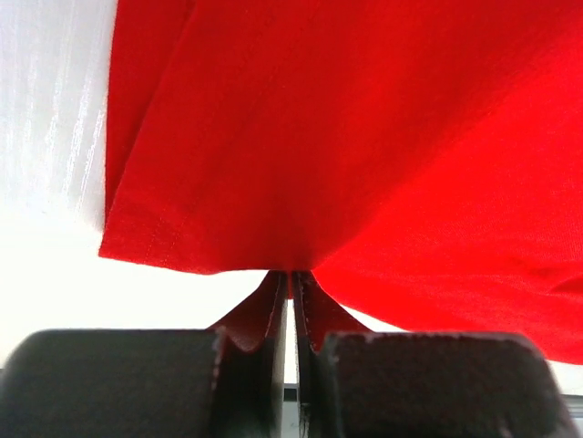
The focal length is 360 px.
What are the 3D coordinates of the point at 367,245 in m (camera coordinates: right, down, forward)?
(0.029, 0.008, 0.141)

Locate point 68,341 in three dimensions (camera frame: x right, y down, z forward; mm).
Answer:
(-21, 11, 33)

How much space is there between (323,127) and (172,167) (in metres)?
0.045

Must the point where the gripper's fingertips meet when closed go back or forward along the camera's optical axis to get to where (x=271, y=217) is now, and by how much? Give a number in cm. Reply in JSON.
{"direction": "back", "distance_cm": 2.4}

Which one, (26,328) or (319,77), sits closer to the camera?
(319,77)

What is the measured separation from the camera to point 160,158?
100 millimetres

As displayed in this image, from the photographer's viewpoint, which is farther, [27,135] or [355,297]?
[355,297]

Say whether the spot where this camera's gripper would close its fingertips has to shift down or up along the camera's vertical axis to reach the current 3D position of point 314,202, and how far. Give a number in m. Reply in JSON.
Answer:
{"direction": "up", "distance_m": 0.025}

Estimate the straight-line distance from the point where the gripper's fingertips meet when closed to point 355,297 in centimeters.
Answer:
4.3

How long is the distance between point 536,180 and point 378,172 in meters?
0.057

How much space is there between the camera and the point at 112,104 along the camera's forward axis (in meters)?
0.088

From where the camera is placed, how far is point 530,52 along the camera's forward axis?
8.9 cm

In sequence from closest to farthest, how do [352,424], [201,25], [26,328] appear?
1. [352,424]
2. [201,25]
3. [26,328]

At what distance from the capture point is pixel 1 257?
0.402ft

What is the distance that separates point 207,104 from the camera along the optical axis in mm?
90

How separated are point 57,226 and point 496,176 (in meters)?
0.147

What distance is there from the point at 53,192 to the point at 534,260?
18.6 centimetres

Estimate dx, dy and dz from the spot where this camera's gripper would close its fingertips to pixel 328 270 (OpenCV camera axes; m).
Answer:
(0.016, 0.003, 0.004)

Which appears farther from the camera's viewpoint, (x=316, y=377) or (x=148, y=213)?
(x=148, y=213)

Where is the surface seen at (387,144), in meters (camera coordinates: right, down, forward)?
(0.028, -0.024, 0.108)

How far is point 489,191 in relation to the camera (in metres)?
0.125

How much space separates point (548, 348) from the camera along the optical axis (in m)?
0.230

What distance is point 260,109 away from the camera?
93 mm

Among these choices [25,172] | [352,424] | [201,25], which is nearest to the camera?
[352,424]

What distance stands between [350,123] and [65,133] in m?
0.076

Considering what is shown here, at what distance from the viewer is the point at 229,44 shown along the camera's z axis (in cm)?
8.0

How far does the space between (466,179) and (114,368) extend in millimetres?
120
